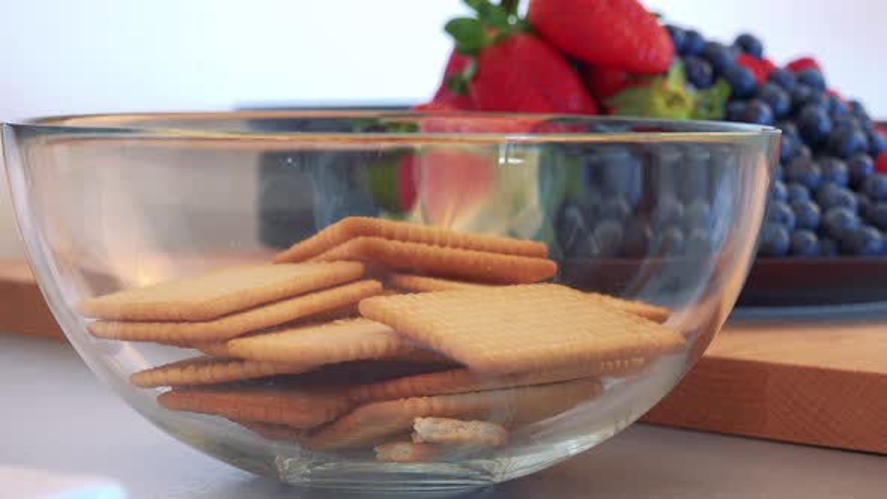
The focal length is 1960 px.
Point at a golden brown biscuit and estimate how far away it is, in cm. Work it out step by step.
Location: (220, 292)
Edge pixels: (84, 313), (361, 271)
Apparent size = √((361 - 84)² + (313 - 271)²) = 280 px
True size ≈ 5.9 cm
Depth = focal length × true size / apparent size = 1960 × 5.9 / 280 = 41.3 cm
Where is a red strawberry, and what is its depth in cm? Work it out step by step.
Location: (526, 78)
Edge pixels: (477, 68), (596, 105)
Apparent size = √((596 - 477)² + (105 - 68)²) = 125 px
True size ≈ 4.3 cm
Depth = focal length × true size / apparent size = 1960 × 4.3 / 125 = 67.4 cm
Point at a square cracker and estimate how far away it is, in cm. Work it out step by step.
Location: (522, 326)
Edge pixels: (363, 314), (681, 341)
Apparent size = √((681 - 363)² + (341 - 314)²) = 319 px
True size ≈ 6.5 cm
Depth = focal length × true size / apparent size = 1960 × 6.5 / 319 = 39.9 cm
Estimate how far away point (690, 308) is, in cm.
44.7
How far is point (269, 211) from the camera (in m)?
0.430
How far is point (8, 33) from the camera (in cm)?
74.0
